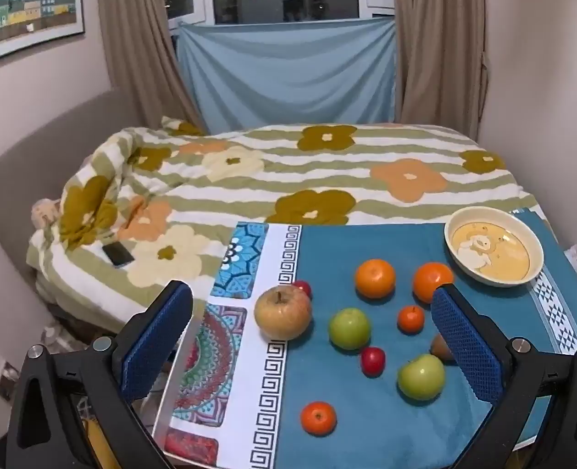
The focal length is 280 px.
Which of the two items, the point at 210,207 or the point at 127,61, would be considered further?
the point at 127,61

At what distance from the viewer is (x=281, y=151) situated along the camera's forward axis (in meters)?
1.216

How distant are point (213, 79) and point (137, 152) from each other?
2.209ft

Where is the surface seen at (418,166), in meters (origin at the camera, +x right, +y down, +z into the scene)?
(0.506, -0.259, 1.000)

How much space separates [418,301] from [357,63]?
149.6 centimetres

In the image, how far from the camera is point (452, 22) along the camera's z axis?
1010 millimetres

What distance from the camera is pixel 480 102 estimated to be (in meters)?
1.192

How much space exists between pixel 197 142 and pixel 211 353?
1.201 metres

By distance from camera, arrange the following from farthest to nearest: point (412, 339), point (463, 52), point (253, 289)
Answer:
point (463, 52)
point (253, 289)
point (412, 339)

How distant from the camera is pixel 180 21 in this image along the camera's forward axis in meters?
1.238

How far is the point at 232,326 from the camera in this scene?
383mm

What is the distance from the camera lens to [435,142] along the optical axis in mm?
1136

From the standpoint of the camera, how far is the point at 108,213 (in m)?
0.865

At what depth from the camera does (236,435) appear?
0.853ft

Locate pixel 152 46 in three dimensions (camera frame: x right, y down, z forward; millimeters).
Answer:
(-830, -1053, 1229)

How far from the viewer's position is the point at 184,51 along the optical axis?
4.477 feet

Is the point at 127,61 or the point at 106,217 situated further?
the point at 127,61

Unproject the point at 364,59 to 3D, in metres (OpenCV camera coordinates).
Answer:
(0.426, -1.005, 1.360)

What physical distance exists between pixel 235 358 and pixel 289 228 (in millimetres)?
273

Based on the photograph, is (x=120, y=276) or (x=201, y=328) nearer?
(x=201, y=328)

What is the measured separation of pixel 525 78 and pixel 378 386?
1.387 m

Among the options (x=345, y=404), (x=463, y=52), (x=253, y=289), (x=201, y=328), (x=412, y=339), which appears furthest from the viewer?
(x=463, y=52)

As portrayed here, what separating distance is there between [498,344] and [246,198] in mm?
951
